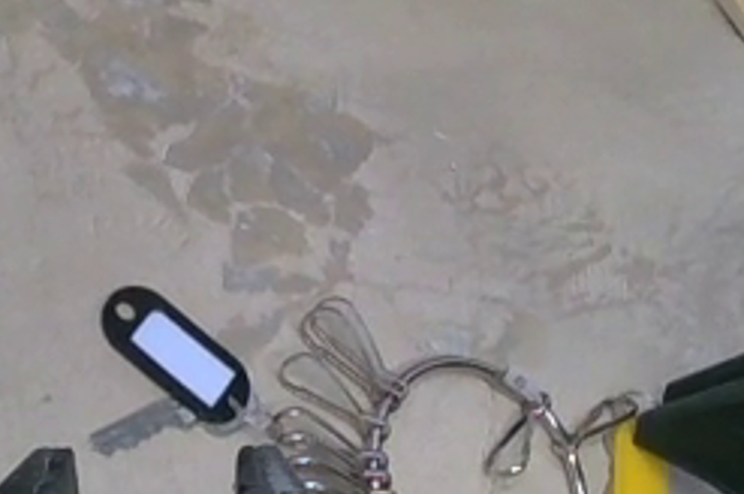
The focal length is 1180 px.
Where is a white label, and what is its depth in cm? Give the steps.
Position in the image: (161, 338)
Endpoints: (143, 325), (223, 389)
Size in pixels = √((223 − 143)² + (389 − 325)²) = 102 px
Real size ≈ 2.9 cm
Depth = focal length × real size ÷ size in pixels = 1180 × 2.9 ÷ 102 = 33.5 cm
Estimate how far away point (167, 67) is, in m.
0.38
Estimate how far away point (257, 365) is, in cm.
34.6
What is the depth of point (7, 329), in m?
0.32
